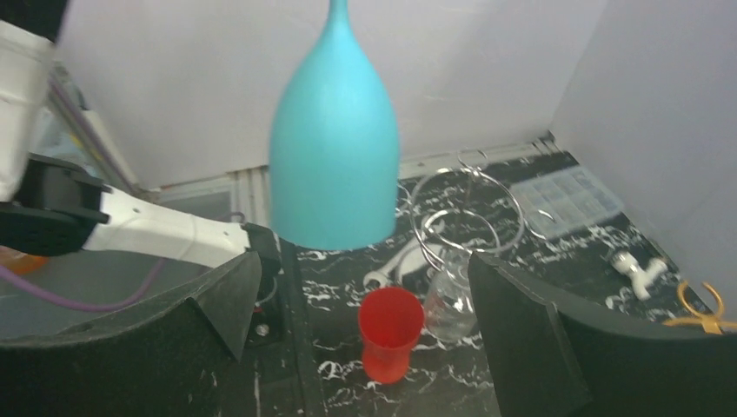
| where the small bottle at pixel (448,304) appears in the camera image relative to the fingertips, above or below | below |
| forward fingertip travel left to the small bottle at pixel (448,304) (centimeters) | 11.3 |
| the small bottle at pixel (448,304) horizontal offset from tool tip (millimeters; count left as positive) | -101 |
